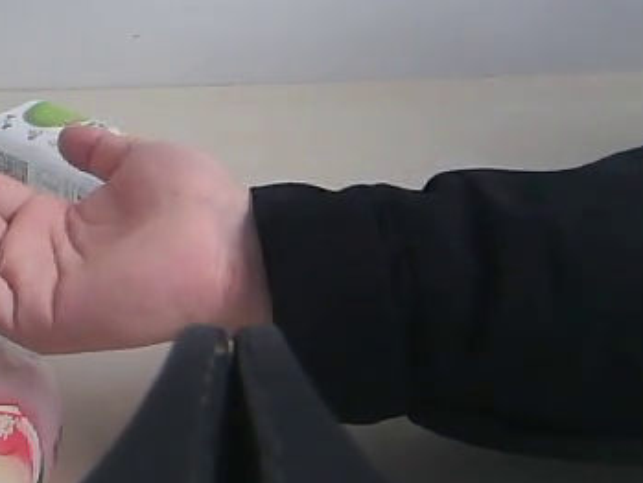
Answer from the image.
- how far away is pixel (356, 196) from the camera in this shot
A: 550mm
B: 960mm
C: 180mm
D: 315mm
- D
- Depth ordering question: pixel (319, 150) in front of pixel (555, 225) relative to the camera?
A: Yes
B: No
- B
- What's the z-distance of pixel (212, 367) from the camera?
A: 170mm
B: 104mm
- B
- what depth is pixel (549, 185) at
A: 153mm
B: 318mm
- B
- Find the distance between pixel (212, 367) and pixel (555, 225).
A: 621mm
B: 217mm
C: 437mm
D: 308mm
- B
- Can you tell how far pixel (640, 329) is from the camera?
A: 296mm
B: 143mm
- A
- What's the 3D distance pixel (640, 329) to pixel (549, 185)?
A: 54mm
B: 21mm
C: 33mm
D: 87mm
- A
